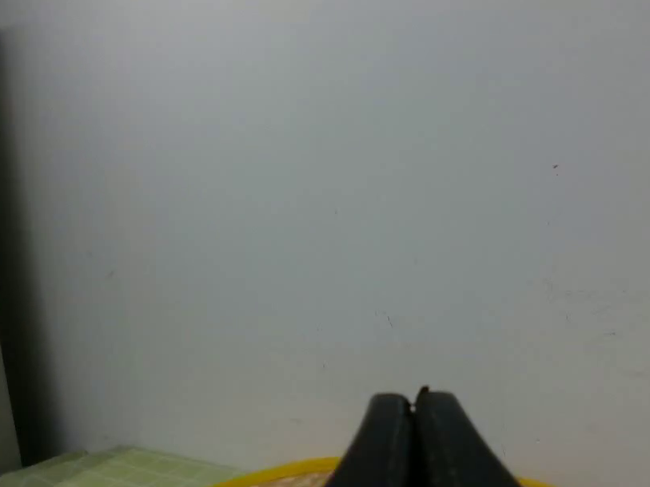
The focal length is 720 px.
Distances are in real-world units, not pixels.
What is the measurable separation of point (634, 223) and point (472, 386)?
21.1cm

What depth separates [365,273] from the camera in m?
0.699

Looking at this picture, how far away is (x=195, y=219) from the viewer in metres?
0.821

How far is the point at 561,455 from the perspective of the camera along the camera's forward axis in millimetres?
618

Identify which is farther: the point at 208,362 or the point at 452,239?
the point at 208,362

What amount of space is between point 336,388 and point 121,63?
0.437m

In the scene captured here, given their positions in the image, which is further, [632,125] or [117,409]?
[117,409]

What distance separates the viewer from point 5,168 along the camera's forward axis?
39.79 inches

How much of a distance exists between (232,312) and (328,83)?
0.286 m

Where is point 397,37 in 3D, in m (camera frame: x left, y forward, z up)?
(-0.063, 0.628, 0.179)

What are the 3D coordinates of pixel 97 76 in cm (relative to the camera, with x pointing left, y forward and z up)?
(26.2, 86.6, 19.4)

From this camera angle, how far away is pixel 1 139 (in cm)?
99.9

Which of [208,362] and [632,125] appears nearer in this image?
[632,125]

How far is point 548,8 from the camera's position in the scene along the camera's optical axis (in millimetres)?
548

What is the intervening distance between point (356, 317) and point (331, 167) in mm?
150

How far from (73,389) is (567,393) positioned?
0.699 m

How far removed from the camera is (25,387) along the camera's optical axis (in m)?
1.099

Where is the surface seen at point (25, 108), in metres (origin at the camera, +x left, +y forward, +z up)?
(0.379, 0.956, 0.172)

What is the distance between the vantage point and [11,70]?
3.144 feet

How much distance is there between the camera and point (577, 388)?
59.6cm

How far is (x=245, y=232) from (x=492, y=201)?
0.944ft
